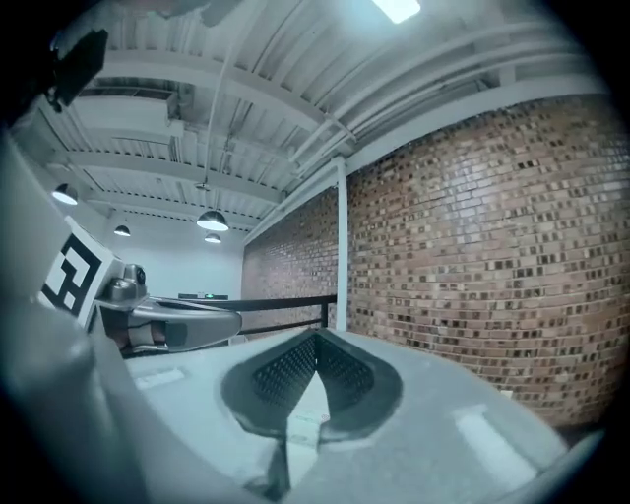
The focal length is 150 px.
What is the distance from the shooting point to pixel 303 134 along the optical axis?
1.618 metres

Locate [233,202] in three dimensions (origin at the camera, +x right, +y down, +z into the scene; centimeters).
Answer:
(-209.0, -133.0, 340.8)

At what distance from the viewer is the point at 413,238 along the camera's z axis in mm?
1007

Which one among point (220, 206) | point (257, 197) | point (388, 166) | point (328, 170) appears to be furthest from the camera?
point (220, 206)

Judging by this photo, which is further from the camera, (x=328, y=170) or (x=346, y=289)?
(x=328, y=170)

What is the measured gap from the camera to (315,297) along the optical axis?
1.357m

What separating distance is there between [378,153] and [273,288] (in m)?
2.854

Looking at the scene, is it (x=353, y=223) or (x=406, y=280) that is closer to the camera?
(x=406, y=280)

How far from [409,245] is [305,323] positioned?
43.39 inches

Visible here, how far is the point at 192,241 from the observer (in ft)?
13.693

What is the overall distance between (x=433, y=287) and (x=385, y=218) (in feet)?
2.269

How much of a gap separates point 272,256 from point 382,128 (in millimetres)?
2941

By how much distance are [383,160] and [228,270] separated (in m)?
5.464

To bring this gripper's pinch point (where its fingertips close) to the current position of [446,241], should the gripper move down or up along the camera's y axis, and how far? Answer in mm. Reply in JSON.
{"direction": "up", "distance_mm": 138}

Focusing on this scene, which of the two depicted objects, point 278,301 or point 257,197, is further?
point 257,197

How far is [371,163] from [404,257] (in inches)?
40.69

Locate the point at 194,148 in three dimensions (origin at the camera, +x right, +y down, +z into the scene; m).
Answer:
(-1.837, -1.611, 1.587)

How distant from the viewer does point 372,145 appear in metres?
1.358

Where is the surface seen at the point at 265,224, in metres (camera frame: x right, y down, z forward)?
(-1.288, -0.750, 3.659)

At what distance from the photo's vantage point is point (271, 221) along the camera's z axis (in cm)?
342.7

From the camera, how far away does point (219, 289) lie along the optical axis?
15.479 ft

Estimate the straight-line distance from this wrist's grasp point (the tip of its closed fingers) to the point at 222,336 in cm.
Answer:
8.6

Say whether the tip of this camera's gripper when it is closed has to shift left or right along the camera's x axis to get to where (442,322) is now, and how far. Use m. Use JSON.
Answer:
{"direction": "right", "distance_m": 0.856}

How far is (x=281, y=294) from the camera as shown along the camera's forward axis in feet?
8.635

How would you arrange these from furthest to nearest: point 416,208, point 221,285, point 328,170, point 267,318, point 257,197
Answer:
point 221,285
point 267,318
point 257,197
point 328,170
point 416,208

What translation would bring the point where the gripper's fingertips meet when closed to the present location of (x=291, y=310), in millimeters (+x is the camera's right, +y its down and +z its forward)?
(-371, 853, 2172)

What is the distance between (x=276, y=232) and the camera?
3.140m
